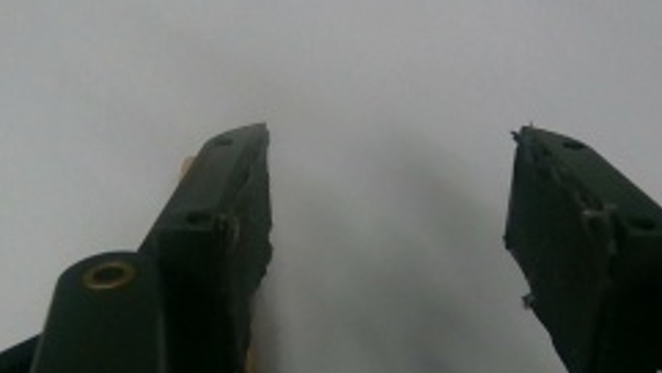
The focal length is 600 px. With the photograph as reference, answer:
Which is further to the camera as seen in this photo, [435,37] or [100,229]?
[435,37]

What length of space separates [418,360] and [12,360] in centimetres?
10.1

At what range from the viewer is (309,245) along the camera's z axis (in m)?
0.157

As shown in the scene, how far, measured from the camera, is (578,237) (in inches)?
3.12

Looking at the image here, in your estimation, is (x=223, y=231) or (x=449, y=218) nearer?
(x=223, y=231)

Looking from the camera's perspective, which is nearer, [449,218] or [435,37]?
[449,218]

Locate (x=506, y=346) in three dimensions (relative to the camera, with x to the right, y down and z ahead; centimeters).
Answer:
(4.3, 3.9, 15.0)

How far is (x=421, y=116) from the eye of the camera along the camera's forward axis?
6.89 inches

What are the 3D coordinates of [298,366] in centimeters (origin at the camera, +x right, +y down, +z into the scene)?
(-0.8, 4.3, 14.5)

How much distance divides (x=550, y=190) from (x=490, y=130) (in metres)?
0.090

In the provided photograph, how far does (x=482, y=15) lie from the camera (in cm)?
19.2

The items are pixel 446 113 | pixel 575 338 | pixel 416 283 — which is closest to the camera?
pixel 575 338

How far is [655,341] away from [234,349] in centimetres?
5.3

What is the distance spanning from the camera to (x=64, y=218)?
157 millimetres

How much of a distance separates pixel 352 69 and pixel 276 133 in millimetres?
32

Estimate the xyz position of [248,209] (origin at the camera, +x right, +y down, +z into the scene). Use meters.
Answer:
(-0.012, 0.003, 0.087)

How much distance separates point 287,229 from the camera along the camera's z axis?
159 millimetres

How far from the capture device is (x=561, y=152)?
0.294ft

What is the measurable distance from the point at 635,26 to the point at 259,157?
15.6 cm

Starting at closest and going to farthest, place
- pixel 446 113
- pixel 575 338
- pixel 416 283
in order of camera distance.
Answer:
pixel 575 338
pixel 416 283
pixel 446 113

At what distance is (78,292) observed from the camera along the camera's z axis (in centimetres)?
6.7

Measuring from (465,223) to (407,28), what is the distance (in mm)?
66

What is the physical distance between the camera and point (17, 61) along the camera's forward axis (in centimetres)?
17.6
